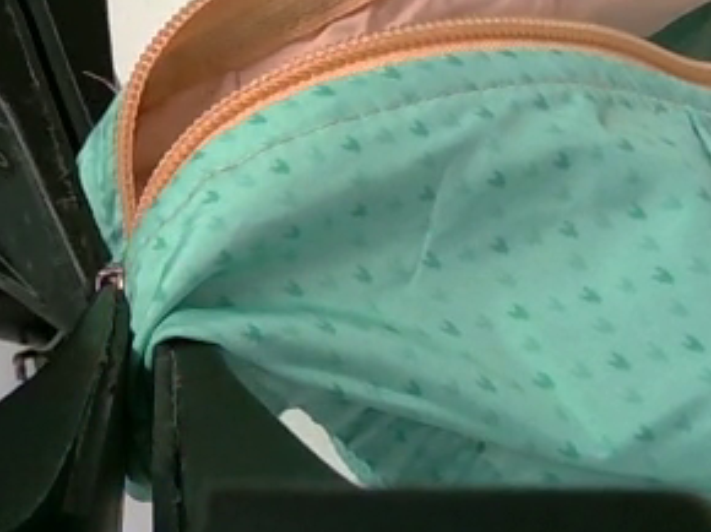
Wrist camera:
### What's the depth to the teal hem seen at (435, 261)?
The camera is 14.7 centimeters from the teal hem seen at (435, 261).

### what is distance of the point at (557, 160) to the camera
Roughly 15.9 centimeters from the viewpoint.

### distance camera the point at (655, 454)
That's 16.2 centimeters.

### The point at (239, 47) — depth?
That's 16.8 centimeters.

### how far away is the point at (47, 261) from the camera in this shot
16.7 centimeters.

